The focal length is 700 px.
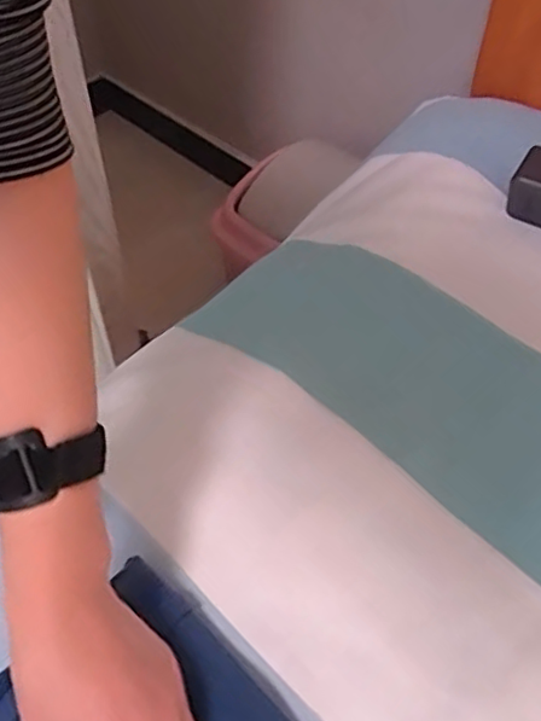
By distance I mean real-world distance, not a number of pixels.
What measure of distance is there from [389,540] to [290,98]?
39.53 inches

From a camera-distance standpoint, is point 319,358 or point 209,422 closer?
point 209,422

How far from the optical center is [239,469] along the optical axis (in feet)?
1.672

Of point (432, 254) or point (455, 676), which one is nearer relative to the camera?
point (455, 676)

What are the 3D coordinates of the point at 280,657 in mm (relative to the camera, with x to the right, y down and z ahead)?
(7, 172, 446)

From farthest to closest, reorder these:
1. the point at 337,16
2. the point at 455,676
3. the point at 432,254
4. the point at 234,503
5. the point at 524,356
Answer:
the point at 337,16 → the point at 432,254 → the point at 524,356 → the point at 234,503 → the point at 455,676

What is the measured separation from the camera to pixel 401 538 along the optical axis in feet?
1.588

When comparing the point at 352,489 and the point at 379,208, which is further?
the point at 379,208

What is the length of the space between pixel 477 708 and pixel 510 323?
0.893ft

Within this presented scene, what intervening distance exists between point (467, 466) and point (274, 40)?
3.181ft

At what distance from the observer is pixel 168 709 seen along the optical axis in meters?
0.367

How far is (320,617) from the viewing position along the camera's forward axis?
1.503ft

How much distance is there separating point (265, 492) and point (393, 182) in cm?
31.5

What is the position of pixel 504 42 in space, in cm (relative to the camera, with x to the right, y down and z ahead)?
(29.0, -39.2, 81.8)

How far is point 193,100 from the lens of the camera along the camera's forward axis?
1.424 metres

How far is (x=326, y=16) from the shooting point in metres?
1.137

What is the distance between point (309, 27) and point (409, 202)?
0.706 m

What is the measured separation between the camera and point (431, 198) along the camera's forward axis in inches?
24.94

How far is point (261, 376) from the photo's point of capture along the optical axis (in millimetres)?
547

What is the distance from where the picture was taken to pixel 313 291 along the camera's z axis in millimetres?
663

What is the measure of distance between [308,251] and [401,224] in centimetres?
9.2

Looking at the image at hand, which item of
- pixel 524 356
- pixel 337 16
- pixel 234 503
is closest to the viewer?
pixel 234 503

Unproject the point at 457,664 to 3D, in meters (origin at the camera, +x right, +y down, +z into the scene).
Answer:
(0.110, 0.176, 0.442)
